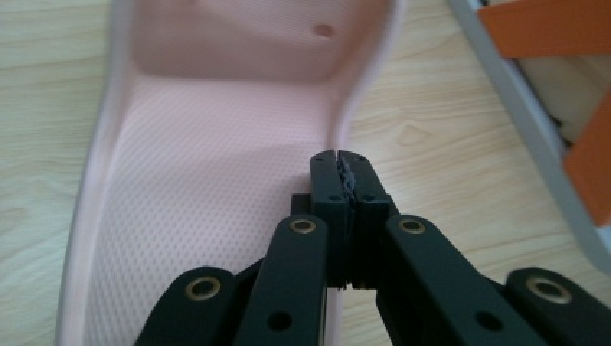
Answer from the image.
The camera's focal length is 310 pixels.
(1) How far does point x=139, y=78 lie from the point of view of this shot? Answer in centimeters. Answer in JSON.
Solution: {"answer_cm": 12.6}
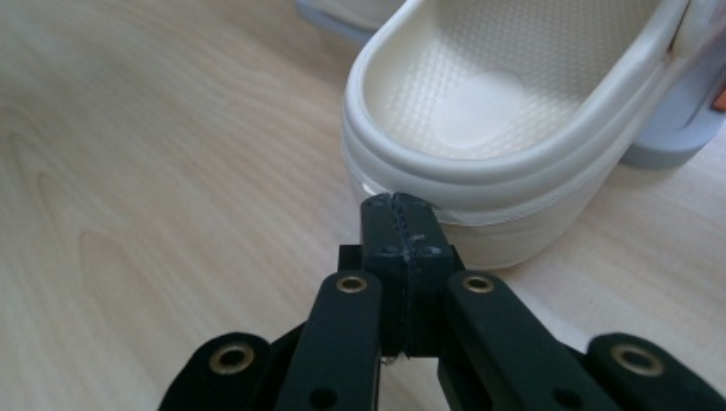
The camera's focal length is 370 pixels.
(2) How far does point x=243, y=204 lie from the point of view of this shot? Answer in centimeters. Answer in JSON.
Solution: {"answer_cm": 17.9}
